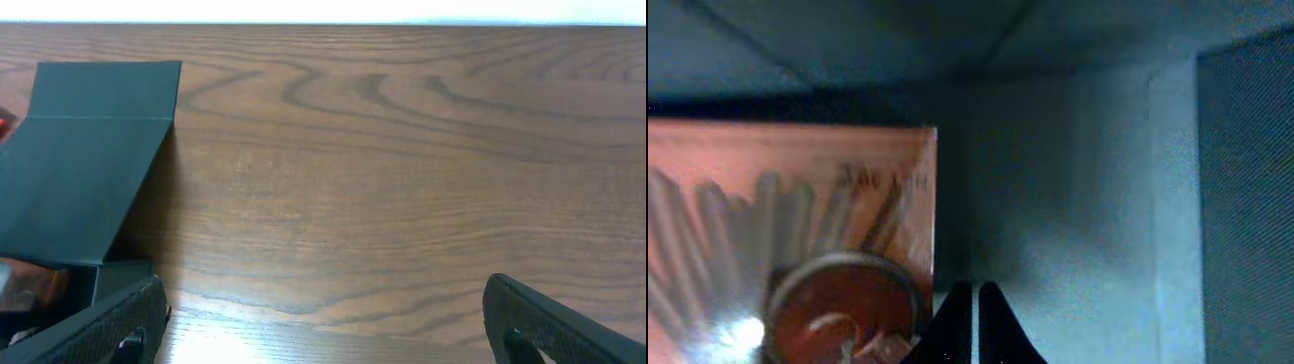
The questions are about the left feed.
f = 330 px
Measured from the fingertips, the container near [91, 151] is 393 mm away.
